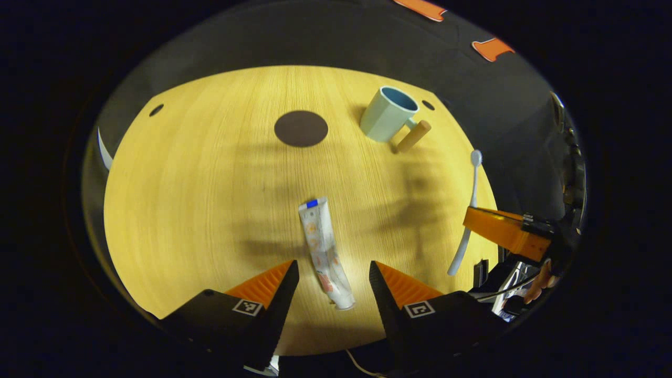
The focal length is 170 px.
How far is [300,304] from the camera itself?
0.181 metres

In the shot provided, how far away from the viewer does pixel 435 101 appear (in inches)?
18.30

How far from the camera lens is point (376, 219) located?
0.250m

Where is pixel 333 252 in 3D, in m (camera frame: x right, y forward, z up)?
(-0.002, 0.203, -0.088)

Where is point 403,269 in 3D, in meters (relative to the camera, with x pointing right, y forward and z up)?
(0.112, 0.232, -0.142)

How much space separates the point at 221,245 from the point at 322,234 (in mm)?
146

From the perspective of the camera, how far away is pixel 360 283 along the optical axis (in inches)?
8.29

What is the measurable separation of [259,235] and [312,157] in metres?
0.156

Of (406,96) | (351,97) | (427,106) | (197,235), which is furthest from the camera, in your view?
(427,106)

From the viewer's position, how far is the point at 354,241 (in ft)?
0.756

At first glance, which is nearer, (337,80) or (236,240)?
(236,240)

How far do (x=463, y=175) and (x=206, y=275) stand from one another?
0.594m

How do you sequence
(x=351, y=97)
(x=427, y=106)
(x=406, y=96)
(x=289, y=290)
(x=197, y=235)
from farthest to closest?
(x=427, y=106) → (x=351, y=97) → (x=406, y=96) → (x=197, y=235) → (x=289, y=290)

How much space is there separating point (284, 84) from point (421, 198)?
1.374 feet

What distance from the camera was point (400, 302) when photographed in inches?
2.98

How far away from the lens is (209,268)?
6.54 inches

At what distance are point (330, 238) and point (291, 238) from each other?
0.053 metres

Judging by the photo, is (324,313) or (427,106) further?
(427,106)

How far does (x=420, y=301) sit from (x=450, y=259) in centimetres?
27.4

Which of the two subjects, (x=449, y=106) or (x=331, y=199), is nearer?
(x=331, y=199)

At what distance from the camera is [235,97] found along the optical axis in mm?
270

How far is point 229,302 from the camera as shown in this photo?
0.203 feet

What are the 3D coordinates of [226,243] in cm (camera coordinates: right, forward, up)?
(-15.1, 18.7, -8.0)
